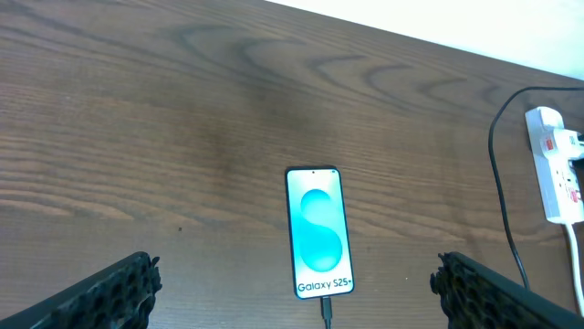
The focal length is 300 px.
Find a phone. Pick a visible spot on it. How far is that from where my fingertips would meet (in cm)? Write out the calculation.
Where the fingertips would meet: at (291, 269), depth ≈ 9.5 cm
Phone: at (317, 218), depth ≈ 37.4 cm
Forward = object depth − fingertip depth = 37.4 − 9.5 = 27.9 cm
Right of the fingertips ≈ 2.9 cm
Down from the fingertips ≈ 3.4 cm
Straight-line distance = √(forward² + right² + down²) = √(27.9² + 2.9² + 3.4²) = 28.3 cm
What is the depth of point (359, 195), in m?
0.409
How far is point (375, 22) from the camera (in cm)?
49.9
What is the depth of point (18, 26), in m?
0.351
